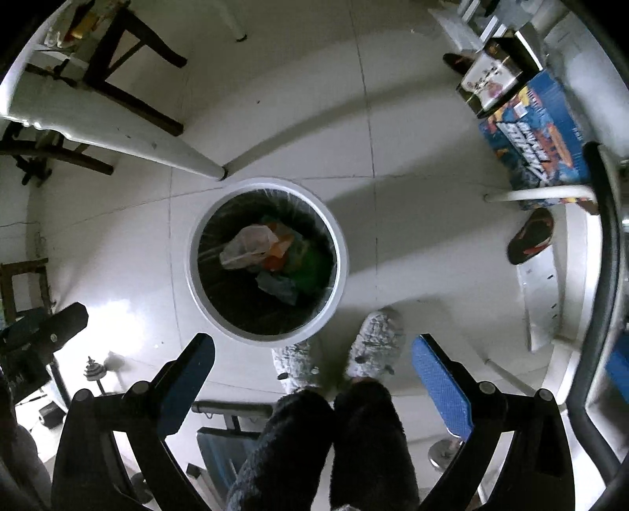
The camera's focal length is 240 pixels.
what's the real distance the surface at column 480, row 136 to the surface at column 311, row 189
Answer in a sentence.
In the real scene, the surface at column 480, row 136 and the surface at column 311, row 189 are separated by 51.1 centimeters, point to point.
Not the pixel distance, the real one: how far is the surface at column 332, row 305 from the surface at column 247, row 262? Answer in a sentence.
The vector from the surface at column 332, row 305 to the surface at column 247, row 262 has a length of 18.3 centimeters.
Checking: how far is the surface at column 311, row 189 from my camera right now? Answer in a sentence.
From the viewpoint of this photo, the surface at column 311, row 189 is 56.1 centimeters away.
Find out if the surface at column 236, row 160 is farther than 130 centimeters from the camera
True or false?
false
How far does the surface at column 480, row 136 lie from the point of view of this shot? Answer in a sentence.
The camera is separated from the surface at column 480, row 136 by 48.3 centimeters.
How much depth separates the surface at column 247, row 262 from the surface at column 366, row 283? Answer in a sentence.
The surface at column 366, row 283 is farther from the camera than the surface at column 247, row 262 by 15.0 centimeters.
